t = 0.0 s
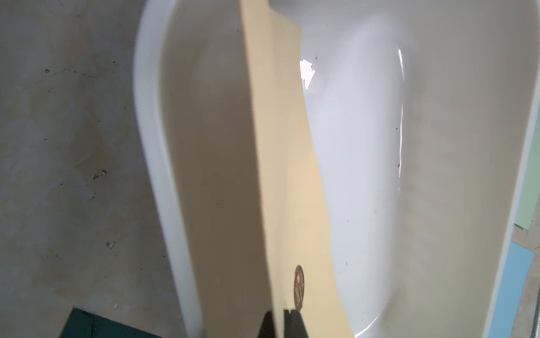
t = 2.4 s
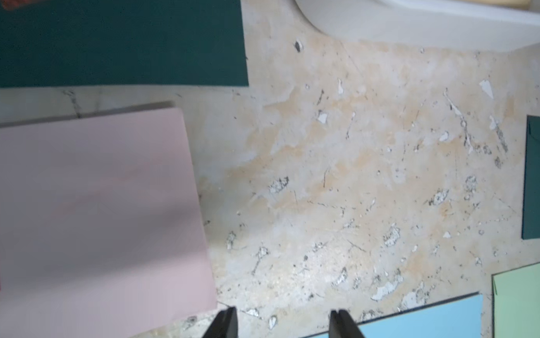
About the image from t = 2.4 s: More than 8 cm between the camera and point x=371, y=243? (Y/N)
Y
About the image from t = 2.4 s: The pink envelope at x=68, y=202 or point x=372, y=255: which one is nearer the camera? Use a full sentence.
Between the pink envelope at x=68, y=202 and point x=372, y=255, the one that comes first in depth is the pink envelope at x=68, y=202.
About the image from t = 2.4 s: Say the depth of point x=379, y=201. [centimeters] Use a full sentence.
The estimated depth of point x=379, y=201 from the camera is 18.9 cm.
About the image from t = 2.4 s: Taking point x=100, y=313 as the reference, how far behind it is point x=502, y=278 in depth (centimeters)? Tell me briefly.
Relative to point x=100, y=313, point x=502, y=278 is further back by 7.8 cm.
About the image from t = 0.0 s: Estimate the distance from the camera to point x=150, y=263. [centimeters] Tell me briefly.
The range from the camera to point x=150, y=263 is 22.2 cm.
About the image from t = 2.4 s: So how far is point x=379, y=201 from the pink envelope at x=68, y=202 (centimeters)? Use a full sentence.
The 3D distance between point x=379, y=201 and the pink envelope at x=68, y=202 comes to 19.2 cm.
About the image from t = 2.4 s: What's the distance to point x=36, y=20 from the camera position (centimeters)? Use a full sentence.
Relative to the camera, point x=36, y=20 sits at a depth of 13.9 cm.
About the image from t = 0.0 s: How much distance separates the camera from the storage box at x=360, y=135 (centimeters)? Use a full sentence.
The storage box at x=360, y=135 has a depth from the camera of 18.2 cm.
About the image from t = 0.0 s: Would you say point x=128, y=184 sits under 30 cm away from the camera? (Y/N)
Y
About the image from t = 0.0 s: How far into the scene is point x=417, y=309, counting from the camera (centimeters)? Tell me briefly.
From the lens, point x=417, y=309 is about 20.2 cm away.
